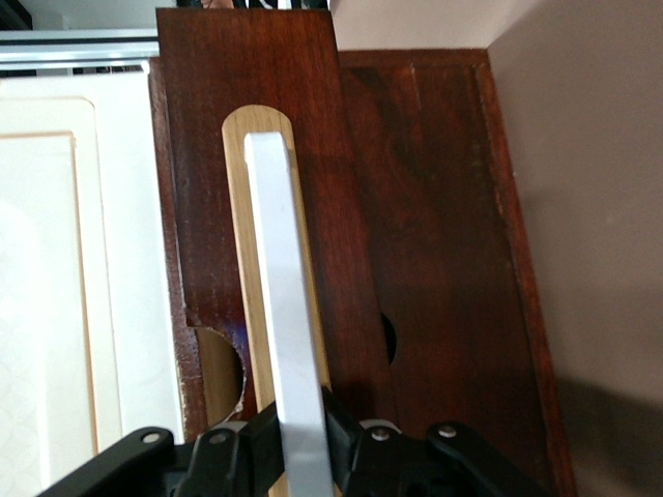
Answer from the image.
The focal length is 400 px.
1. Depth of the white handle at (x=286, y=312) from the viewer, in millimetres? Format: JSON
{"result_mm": 134}
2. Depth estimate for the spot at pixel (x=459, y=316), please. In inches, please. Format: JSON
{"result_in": 8.8}
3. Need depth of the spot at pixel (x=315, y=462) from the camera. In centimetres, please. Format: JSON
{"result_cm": 12.4}
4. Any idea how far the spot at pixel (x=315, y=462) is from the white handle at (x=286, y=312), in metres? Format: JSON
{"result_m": 0.047}
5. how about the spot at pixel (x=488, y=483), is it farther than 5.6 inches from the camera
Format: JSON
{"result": false}
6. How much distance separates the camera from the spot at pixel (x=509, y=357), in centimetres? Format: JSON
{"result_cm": 22.5}
